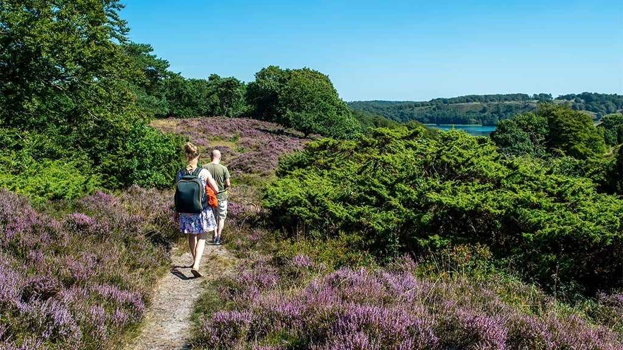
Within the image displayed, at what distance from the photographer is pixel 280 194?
27.9 feet

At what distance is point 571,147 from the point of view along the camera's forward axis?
5041 cm

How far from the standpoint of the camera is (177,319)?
472 cm

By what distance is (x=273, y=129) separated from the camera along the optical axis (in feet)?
123

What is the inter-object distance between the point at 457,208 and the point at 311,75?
208 feet

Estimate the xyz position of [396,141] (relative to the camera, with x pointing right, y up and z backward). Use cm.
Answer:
(227, 89, -1011)

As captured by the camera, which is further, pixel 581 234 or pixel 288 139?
pixel 288 139

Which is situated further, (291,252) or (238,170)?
(238,170)

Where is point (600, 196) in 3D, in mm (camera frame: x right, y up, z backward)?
(5112, -382, -6672)

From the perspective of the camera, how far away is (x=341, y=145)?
11.4m

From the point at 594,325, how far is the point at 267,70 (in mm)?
67225

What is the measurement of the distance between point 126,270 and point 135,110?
1057 centimetres

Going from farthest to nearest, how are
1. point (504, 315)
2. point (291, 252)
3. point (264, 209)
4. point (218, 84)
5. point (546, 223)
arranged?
point (218, 84)
point (264, 209)
point (291, 252)
point (546, 223)
point (504, 315)

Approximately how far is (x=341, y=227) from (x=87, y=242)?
14.2 ft

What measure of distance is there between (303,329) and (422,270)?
108 inches

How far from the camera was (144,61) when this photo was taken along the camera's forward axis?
182 ft

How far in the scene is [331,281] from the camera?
4762mm

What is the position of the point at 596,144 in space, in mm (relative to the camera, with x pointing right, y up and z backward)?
(39590, 4183, -52438)

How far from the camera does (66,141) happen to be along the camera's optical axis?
1138cm

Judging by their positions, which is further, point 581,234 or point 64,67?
point 64,67

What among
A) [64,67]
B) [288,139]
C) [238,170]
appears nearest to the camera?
[64,67]

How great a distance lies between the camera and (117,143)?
12.0 metres

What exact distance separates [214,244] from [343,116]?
3395 centimetres
